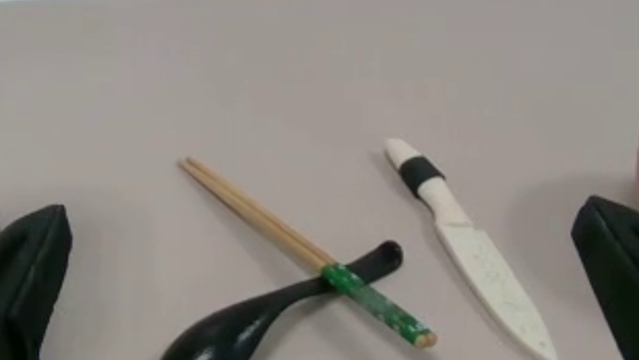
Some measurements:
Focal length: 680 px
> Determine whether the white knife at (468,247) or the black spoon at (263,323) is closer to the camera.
The black spoon.
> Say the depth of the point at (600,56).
65.7 centimetres.
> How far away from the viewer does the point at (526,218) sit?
44.7 centimetres.
